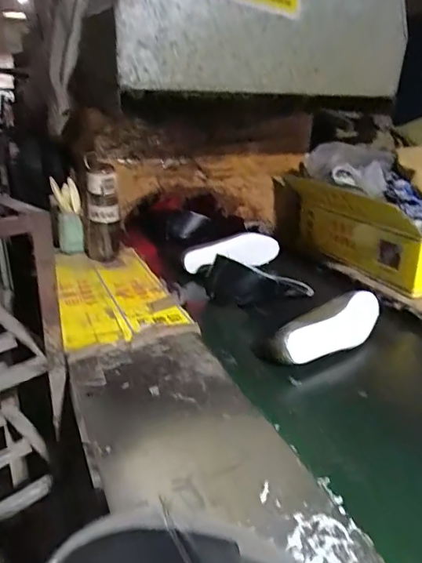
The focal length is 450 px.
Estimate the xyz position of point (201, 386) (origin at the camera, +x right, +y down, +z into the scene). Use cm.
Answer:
(-1.3, 14.9, 63.5)

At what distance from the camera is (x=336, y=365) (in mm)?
795

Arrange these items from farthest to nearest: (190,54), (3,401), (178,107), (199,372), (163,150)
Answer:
(163,150) → (178,107) → (3,401) → (190,54) → (199,372)

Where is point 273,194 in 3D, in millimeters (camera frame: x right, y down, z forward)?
(173, -240, 1241)

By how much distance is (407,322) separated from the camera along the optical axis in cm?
88.6

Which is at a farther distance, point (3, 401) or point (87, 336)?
point (3, 401)

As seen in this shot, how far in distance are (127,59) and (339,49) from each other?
1.372 feet

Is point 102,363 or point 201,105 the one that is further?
point 201,105

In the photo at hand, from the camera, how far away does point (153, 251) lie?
1.265 metres

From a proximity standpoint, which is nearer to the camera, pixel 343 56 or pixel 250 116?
pixel 343 56

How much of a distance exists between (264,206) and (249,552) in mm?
1030

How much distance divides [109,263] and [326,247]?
57.3 centimetres

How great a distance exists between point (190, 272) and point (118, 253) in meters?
0.184

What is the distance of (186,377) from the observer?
66.1 centimetres

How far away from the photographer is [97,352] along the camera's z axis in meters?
0.702

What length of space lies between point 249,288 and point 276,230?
1.425 feet

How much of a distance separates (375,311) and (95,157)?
27.83 inches

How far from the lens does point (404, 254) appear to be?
94.2 cm

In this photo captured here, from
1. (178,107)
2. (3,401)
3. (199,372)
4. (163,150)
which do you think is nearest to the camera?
(199,372)

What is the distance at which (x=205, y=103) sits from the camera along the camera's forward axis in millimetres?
1025

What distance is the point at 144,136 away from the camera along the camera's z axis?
108.4 cm

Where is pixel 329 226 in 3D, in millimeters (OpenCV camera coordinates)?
(321, -150, 1217)

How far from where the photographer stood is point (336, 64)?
89.0cm
